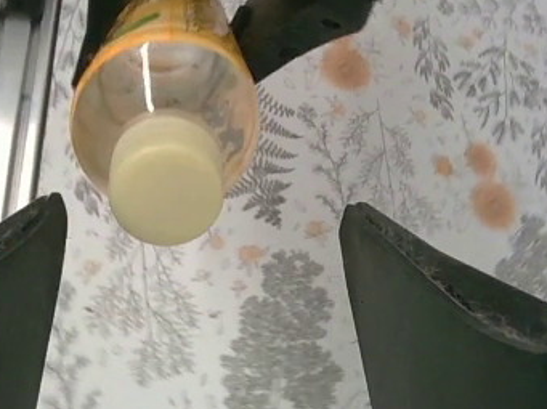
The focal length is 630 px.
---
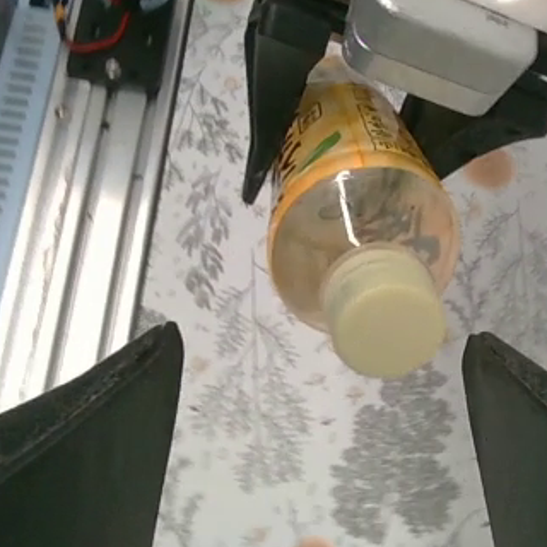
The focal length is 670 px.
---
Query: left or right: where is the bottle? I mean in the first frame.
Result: Left
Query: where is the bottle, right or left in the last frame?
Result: Right
